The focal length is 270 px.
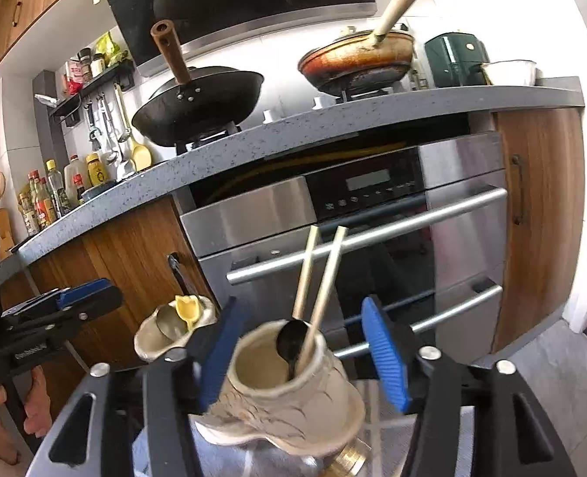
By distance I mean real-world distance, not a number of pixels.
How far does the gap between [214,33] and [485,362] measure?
134.9 centimetres

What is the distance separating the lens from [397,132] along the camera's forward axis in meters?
0.445

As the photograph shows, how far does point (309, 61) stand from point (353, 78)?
0.113 metres

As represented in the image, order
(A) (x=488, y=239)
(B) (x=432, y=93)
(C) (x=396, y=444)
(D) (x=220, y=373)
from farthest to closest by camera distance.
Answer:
(A) (x=488, y=239) → (B) (x=432, y=93) → (C) (x=396, y=444) → (D) (x=220, y=373)

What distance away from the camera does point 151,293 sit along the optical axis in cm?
42.7

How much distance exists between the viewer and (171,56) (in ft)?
1.016

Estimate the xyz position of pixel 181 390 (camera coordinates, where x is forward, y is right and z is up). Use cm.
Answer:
(6.3, -3.2, -4.3)

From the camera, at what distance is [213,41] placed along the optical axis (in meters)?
0.703

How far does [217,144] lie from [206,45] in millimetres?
687

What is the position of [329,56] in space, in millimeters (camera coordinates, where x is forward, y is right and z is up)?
(489, 77, 400)

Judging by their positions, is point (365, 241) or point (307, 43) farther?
point (307, 43)

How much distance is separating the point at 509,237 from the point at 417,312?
26.2 centimetres

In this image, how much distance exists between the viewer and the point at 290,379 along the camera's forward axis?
0.637ft

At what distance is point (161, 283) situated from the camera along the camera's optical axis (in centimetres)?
42.2

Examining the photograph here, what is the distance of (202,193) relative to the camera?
432mm

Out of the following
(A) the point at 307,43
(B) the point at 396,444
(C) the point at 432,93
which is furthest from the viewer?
(A) the point at 307,43

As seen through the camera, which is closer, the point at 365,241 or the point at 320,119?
the point at 320,119

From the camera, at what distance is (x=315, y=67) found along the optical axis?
537 mm

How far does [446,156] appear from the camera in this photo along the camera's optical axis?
0.379m

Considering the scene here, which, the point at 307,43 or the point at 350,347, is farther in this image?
the point at 307,43

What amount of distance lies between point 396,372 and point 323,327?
41.8 cm

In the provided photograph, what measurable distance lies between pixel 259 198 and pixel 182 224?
5.05 inches

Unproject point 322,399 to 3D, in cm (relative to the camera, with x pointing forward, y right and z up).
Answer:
(16.8, 2.0, -11.6)
